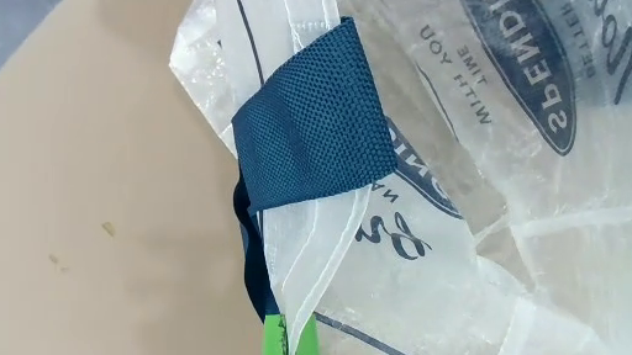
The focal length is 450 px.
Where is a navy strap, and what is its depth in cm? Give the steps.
Pixel: (312, 131)
Endpoints: (285, 63), (326, 196)
Size in the image = sqrt((326 - 285)^2 + (196 - 63)^2) = 139 px
Actual size ≈ 3.7 cm
Distance = focal length * actual size / size in the image = 450 * 3.7 / 139 = 12.0 cm
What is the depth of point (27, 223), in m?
0.328
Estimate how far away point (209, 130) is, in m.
0.336
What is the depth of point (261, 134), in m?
0.127
